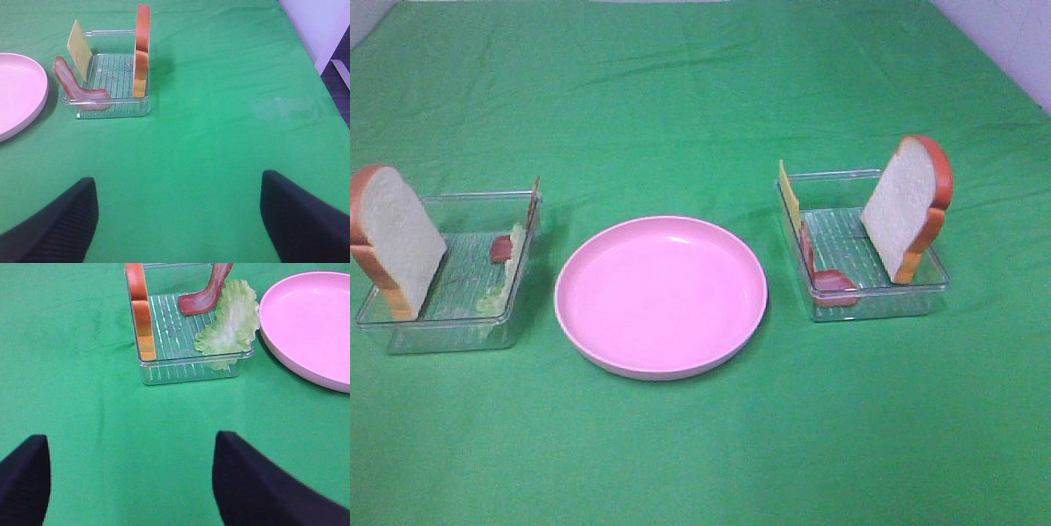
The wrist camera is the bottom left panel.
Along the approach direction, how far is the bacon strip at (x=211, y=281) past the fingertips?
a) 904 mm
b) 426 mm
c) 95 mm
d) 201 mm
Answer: b
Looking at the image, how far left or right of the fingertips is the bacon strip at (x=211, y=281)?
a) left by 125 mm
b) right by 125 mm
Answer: b
